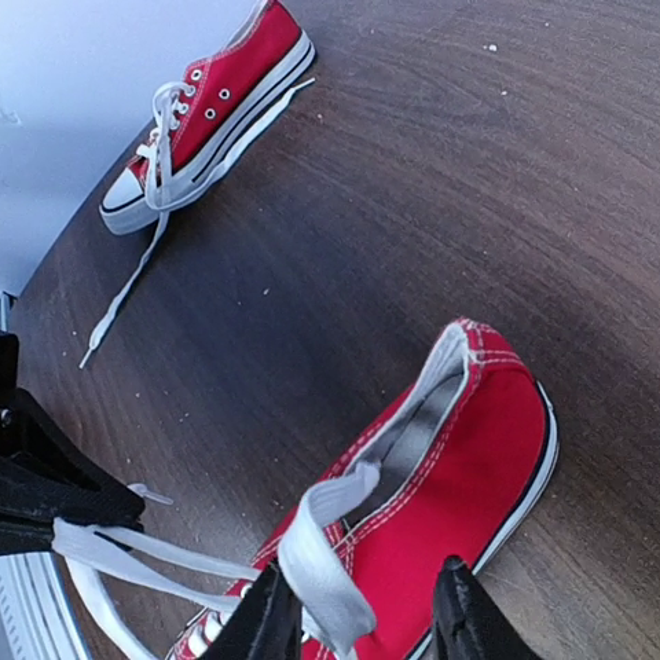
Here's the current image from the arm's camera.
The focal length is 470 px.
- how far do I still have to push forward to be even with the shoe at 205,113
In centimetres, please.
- 32.0 centimetres forward.
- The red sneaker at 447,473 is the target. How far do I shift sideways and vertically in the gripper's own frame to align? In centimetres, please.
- Shift 2.9 centimetres right and 2.0 centimetres down.
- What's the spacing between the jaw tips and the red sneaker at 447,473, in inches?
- It's 2.7 inches.
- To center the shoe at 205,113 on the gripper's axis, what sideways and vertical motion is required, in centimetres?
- It's 12.7 centimetres left and 11.0 centimetres up.
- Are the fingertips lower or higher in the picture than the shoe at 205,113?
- In the picture, the fingertips appear lower than the shoe at 205,113.
